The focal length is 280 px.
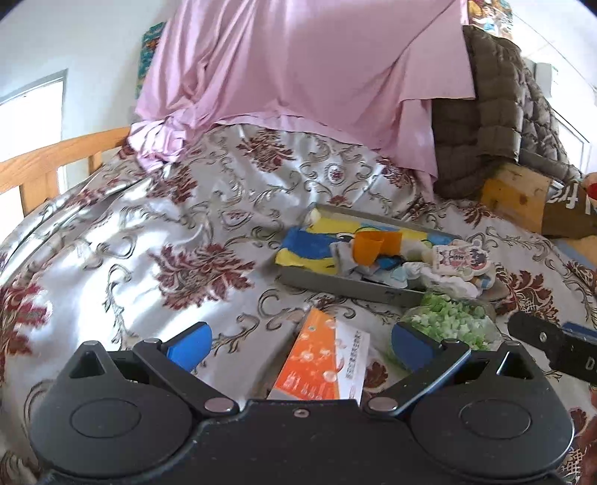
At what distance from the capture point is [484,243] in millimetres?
507

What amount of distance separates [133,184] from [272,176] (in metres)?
0.326

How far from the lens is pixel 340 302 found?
1.310 ft

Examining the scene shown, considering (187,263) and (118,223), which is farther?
(187,263)

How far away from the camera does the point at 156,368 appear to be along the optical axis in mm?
72

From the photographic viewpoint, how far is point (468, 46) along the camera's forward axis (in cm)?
58.9

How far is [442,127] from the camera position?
2.440 ft

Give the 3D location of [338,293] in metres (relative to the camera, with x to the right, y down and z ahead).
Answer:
(0.054, 0.054, 0.406)

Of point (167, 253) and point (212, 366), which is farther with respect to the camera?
point (167, 253)

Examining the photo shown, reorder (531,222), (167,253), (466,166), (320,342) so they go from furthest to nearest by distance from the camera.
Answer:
1. (466,166)
2. (531,222)
3. (167,253)
4. (320,342)

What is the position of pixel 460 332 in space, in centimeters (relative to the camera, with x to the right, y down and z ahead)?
(19.3, 9.2, 29.1)

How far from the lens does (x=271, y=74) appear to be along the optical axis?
0.862 meters

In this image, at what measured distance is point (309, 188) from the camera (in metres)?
0.641

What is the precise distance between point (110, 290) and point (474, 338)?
16.64 inches

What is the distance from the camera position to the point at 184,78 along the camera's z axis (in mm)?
870

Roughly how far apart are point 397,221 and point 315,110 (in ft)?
1.986

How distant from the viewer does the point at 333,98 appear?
93.4 centimetres

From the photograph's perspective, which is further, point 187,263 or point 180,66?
point 180,66

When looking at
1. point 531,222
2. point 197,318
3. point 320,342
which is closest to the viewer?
point 320,342

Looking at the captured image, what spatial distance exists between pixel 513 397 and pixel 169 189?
0.632 metres

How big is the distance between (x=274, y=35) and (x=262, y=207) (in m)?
0.763

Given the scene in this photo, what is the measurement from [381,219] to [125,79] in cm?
124.1

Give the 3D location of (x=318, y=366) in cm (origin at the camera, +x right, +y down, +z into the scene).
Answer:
(1.5, 10.1, 24.3)
